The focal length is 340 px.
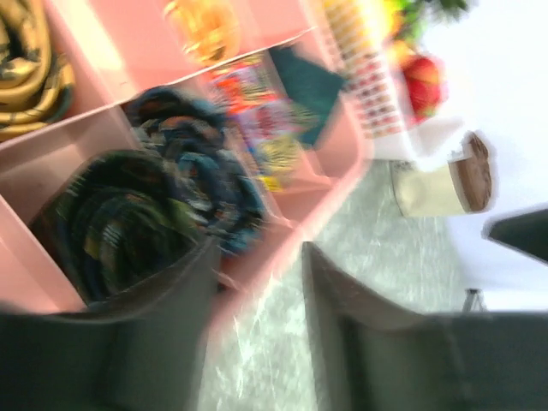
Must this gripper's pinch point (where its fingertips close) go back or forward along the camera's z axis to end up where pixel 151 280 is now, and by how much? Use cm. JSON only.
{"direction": "back", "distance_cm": 5.3}

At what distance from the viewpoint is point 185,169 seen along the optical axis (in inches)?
7.48

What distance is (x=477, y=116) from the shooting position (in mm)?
586

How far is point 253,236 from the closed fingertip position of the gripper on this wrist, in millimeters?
57

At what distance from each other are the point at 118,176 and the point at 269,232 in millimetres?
98

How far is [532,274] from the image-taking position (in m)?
0.658

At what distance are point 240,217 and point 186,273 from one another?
0.107 m

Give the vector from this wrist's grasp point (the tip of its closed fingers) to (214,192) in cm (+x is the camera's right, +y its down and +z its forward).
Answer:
(-2.9, -2.7, 5.4)

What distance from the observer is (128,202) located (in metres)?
0.148

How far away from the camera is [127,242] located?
0.146 metres

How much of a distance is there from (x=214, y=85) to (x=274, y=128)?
0.043 m

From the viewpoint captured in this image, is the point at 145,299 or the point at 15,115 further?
the point at 15,115

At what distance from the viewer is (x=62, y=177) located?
0.191 metres

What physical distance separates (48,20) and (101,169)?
0.069 m

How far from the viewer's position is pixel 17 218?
0.124 metres

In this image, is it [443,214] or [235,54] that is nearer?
[235,54]

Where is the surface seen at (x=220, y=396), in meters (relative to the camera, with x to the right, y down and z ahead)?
(-0.040, 0.143, 0.253)

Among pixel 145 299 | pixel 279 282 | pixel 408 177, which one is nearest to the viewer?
pixel 145 299

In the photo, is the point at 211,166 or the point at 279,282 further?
the point at 279,282

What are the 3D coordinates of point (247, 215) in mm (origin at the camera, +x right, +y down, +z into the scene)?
(-16, 5, 212)

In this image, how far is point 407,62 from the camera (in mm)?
355

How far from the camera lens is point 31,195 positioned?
179 mm

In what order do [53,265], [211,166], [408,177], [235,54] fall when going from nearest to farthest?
1. [53,265]
2. [211,166]
3. [235,54]
4. [408,177]

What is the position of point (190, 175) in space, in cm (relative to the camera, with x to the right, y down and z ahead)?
(-4.8, -1.9, 19.4)

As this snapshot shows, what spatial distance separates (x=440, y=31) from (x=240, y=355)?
492 mm

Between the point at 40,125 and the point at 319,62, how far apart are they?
0.199 m

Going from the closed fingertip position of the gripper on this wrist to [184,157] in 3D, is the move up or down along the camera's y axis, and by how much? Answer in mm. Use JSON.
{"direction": "up", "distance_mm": 46}
